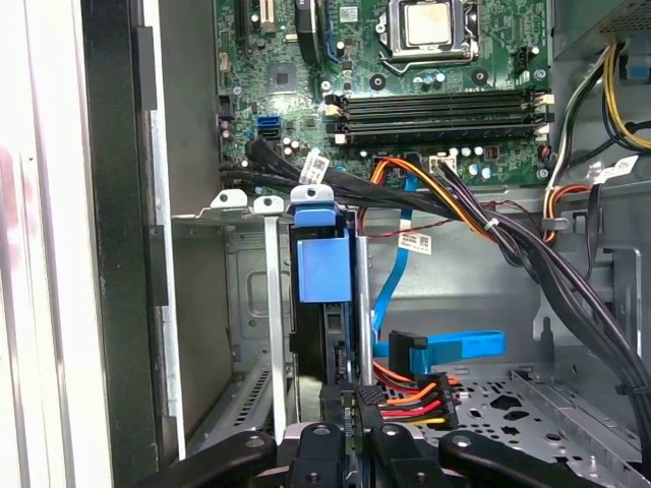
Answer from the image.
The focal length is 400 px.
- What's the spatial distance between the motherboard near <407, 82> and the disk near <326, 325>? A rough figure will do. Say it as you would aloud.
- twenty-one centimetres
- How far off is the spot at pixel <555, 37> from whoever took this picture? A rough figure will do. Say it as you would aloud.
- thirty centimetres
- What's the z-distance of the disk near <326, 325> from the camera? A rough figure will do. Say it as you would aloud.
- seventeen centimetres
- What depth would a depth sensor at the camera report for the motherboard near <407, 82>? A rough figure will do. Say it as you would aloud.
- thirty centimetres
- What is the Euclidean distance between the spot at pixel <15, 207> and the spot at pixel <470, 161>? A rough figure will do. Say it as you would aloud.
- thirty-seven centimetres
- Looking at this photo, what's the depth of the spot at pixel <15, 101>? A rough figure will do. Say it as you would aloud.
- thirty-three centimetres
